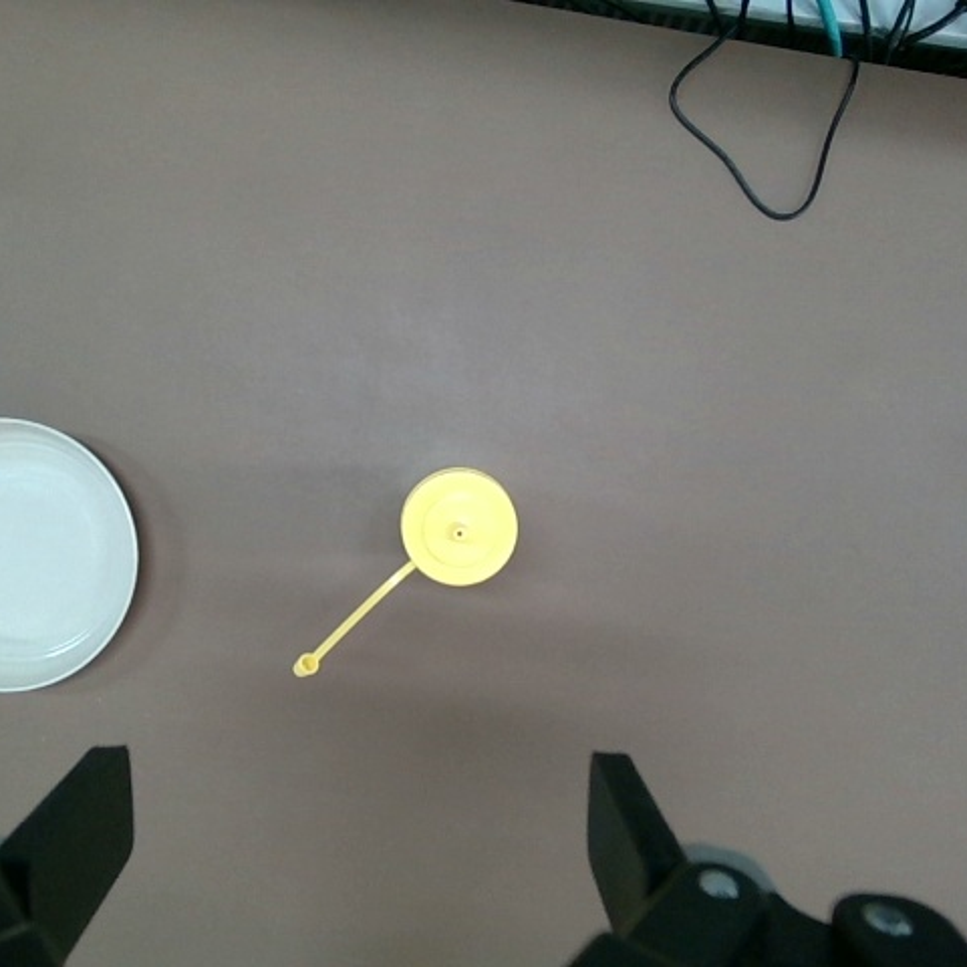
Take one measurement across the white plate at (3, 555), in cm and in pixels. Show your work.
Physical span: about 19.6 cm
Edge pixels: (3, 420), (3, 689)
Span in the image = 689 - 420 = 269 px
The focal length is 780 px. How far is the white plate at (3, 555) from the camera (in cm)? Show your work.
Distance from the camera = focal length * physical span / span in the image = 780 * 19.6 / 269 = 56.8 cm
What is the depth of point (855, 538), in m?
0.57
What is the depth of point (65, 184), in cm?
57.6
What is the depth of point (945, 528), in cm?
56.9
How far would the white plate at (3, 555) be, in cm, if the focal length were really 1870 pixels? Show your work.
Distance from the camera = focal length * physical span / span in the image = 1870 * 19.6 / 269 = 136.3 cm
